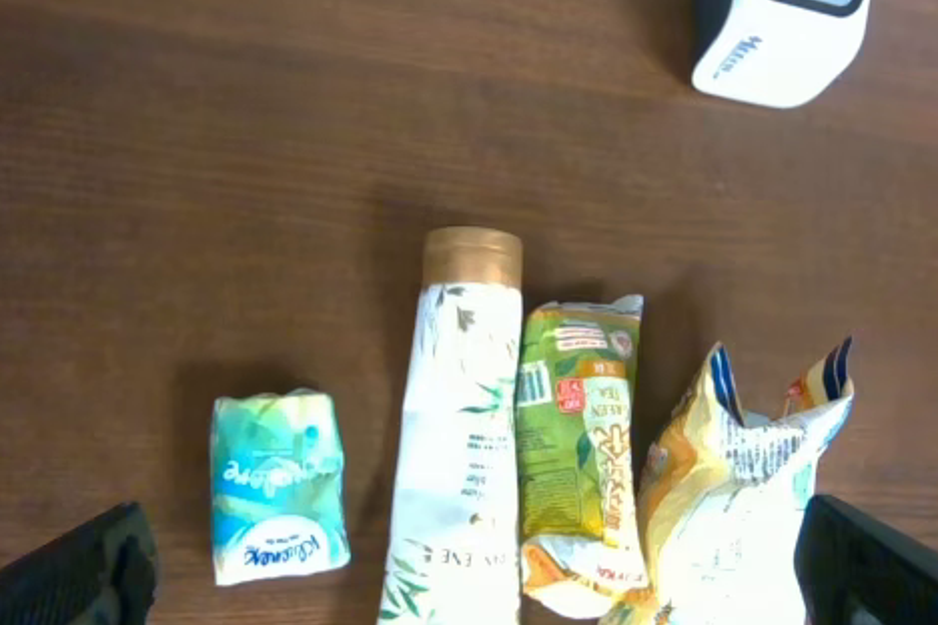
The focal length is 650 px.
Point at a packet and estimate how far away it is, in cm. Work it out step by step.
Position in the image: (580, 535)
Opposite edges: (578, 306), (582, 618)
Apparent size = √((582 - 578)² + (618 - 306)²) = 312 px
True size ≈ 14.1 cm
Depth = focal length · true size / apparent size = 650 · 14.1 / 312 = 29.4 cm
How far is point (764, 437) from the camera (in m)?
0.279
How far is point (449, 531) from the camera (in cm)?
28.1
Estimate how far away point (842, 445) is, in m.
0.380
